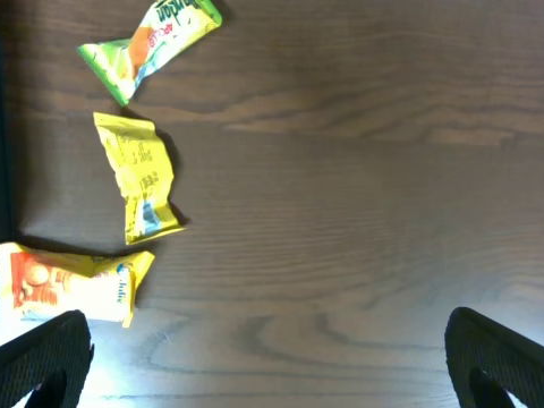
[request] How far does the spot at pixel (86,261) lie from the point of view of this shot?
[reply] 12.0 in.
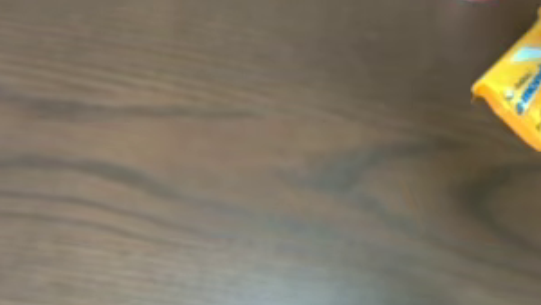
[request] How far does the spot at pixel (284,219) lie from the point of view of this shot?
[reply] 15.6 in.
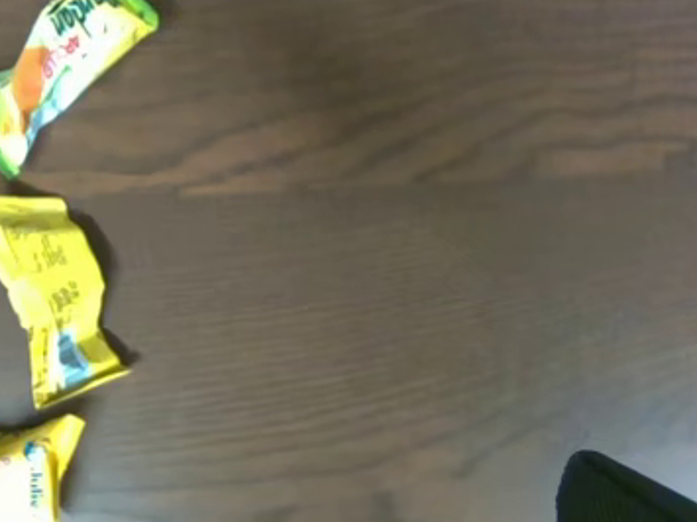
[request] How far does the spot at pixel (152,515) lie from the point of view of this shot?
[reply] 13.0 in.
